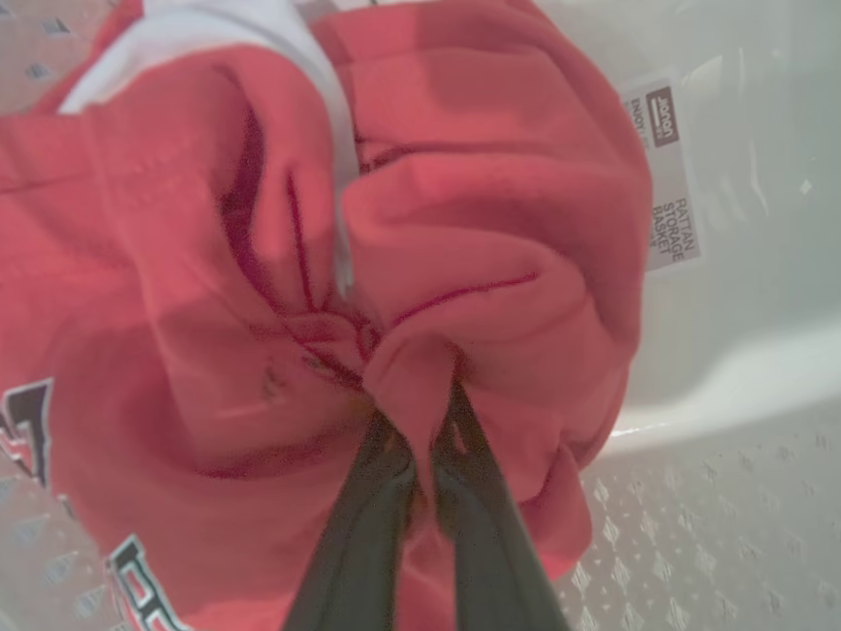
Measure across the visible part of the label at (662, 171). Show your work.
Real size: about 6.1 cm
Opposite edges: (647, 77), (677, 265)
Apparent size = sqrt((677 - 647)^2 + (265 - 77)^2) = 190 px
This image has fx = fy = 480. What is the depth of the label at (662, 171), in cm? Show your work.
Depth = focal length * real size / apparent size = 480 * 6.1 / 190 = 15.4 cm
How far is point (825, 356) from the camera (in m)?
0.164
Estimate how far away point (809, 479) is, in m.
0.158
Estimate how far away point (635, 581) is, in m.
0.158
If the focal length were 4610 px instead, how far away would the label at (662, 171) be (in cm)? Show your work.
Depth = focal length * real size / apparent size = 4610 * 6.1 / 190 = 148.0 cm
